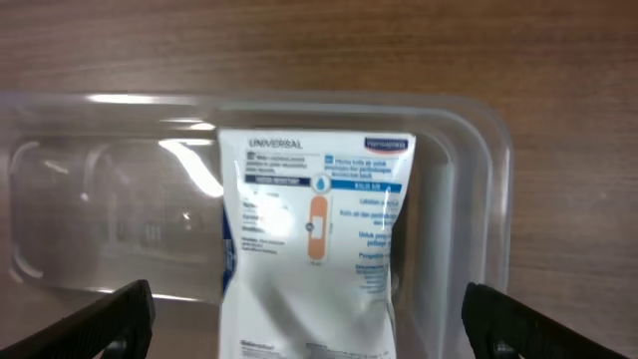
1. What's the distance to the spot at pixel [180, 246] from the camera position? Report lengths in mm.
223 millimetres, roughly.
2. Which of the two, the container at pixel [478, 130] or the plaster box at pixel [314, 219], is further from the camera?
The container is the more distant one.
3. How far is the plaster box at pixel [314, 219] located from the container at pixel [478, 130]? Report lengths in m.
Around 0.130 metres, point to point.
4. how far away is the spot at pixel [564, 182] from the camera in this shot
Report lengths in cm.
Close to 19.1 centimetres.
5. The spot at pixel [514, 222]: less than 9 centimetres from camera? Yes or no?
no
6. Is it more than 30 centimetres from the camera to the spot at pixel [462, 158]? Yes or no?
no
